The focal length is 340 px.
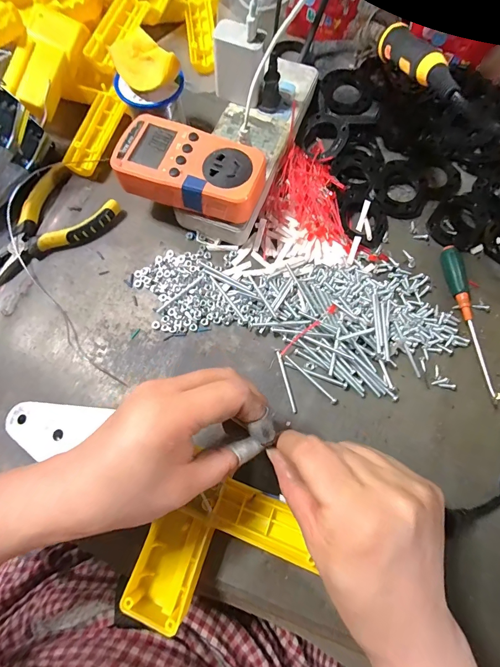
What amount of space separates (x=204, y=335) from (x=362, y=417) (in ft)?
0.511

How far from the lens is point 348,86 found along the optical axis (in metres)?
0.382

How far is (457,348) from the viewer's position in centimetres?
30.7

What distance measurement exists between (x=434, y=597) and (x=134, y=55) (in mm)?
446

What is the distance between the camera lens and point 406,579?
15.0 cm

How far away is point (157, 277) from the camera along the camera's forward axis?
12.68 inches

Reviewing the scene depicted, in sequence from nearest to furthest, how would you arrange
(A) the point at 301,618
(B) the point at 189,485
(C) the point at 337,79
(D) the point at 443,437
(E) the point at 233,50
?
(B) the point at 189,485 < (A) the point at 301,618 < (D) the point at 443,437 < (E) the point at 233,50 < (C) the point at 337,79

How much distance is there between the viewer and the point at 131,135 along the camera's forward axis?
0.298 meters

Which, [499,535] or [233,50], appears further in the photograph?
[233,50]

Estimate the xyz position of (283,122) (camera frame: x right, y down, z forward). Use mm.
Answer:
(34, -217, 346)

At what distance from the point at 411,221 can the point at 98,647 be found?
17.75 inches

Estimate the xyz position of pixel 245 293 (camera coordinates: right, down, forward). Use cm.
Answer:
(-0.4, -3.8, 31.6)

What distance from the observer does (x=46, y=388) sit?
0.293 meters

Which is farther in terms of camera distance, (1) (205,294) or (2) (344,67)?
(2) (344,67)

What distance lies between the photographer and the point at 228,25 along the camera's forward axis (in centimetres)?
31.0

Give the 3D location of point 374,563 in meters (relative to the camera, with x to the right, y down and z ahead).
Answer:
(0.055, 0.101, 0.148)

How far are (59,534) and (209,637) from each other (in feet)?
0.674

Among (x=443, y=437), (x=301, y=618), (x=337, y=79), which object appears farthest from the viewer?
(x=337, y=79)

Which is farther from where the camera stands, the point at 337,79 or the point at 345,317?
the point at 337,79

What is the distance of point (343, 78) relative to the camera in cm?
38.3

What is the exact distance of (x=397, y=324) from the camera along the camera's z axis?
304 millimetres

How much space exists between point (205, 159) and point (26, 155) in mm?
193

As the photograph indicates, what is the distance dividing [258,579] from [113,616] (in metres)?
0.129
